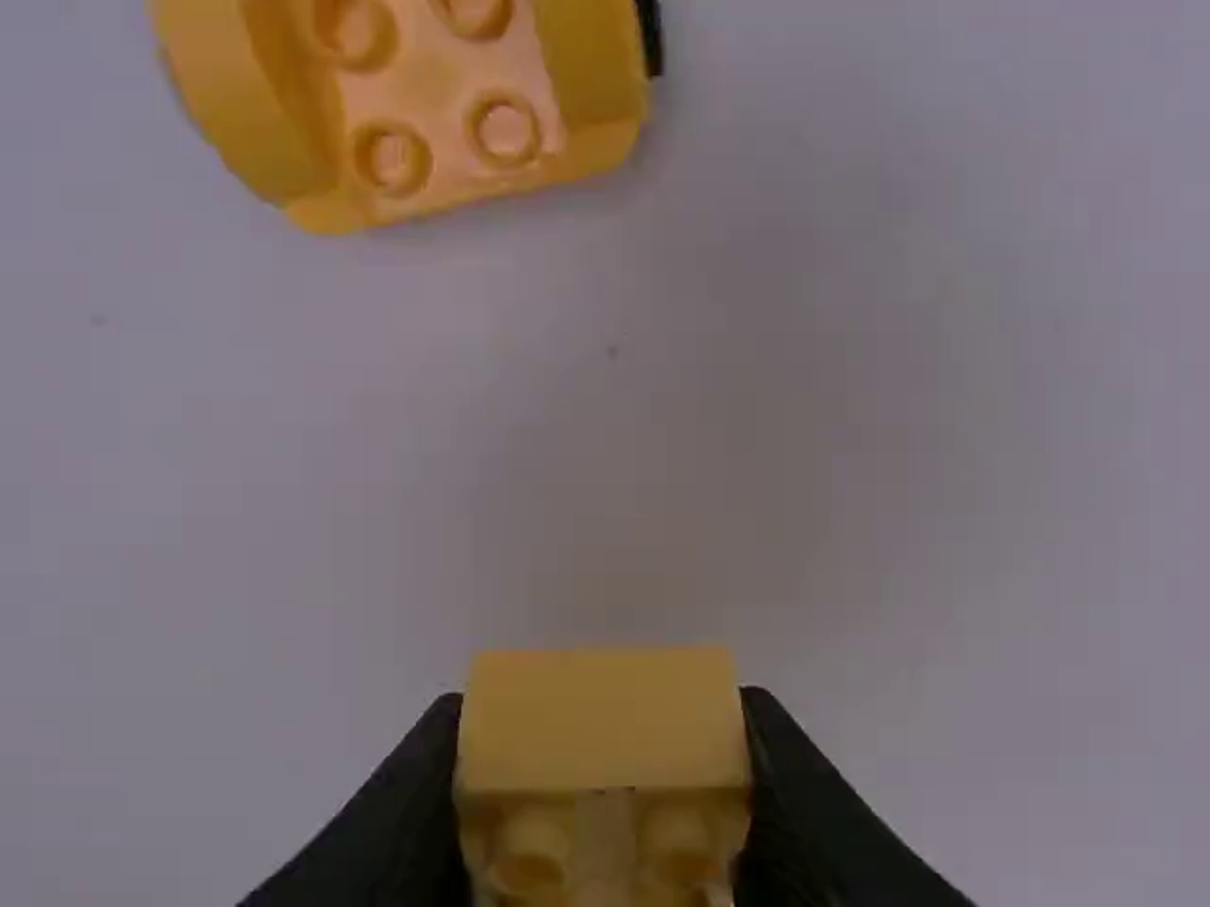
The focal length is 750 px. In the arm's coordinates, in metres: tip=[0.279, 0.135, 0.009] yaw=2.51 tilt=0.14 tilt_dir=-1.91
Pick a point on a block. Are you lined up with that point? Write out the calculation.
Block: at (363, 114)
Going straight down, the gripper lands at: (612, 733)
Offset right in the picture ~ -0.032 m
Offset up in the picture ~ 0.076 m
Picture right, in the arm's axes = (cos(yaw), sin(yaw)) = (cos(2.51), sin(2.51)) = (-0.807, 0.590)
Picture up, in the arm's axes = (-sin(yaw), cos(yaw)) = (-0.590, -0.807)
Move = offset right * picture right + offset up * picture up = -0.032 * (-0.807, 0.590) + 0.076 * (-0.590, -0.807) = (-0.019, -0.080) m
New position = tip + move = (0.279, 0.135) + (-0.019, -0.080) = (0.260, 0.055) m
Length of the move = sqrt((-0.019)**2 + (-0.080)**2) = 0.082 m
Lined up (within 0.02 m)? 0.082 >= 0.02, so no
